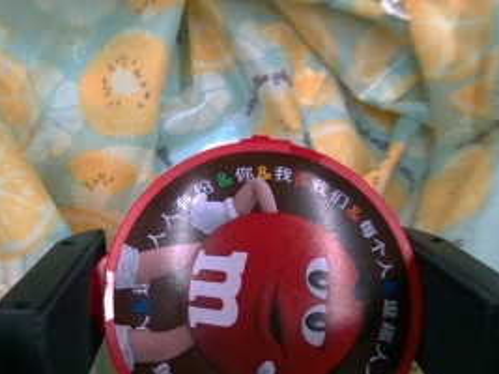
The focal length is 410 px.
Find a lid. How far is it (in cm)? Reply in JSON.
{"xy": [264, 300], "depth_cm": 8.3}
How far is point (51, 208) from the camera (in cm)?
14.6
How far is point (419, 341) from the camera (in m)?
0.086
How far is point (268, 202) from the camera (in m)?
0.084
